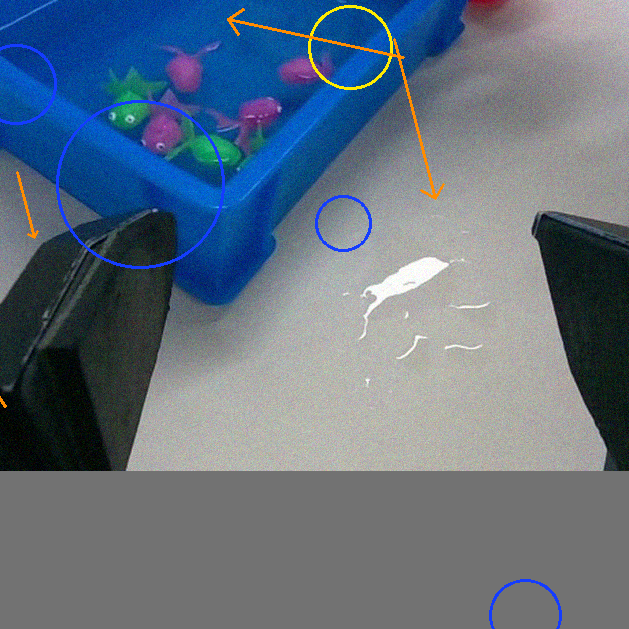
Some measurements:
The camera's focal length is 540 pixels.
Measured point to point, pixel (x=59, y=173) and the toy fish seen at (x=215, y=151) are 7 cm apart.
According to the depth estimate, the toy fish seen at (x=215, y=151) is 26 cm from the camera.
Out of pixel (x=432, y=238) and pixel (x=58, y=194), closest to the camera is pixel (x=58, y=194).
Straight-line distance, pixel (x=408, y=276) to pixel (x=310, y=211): 6 cm.
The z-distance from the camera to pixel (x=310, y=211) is 29 cm.
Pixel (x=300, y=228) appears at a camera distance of 28 cm.
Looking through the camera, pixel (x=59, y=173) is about 24 cm away.
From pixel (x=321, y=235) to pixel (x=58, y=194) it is 13 cm.
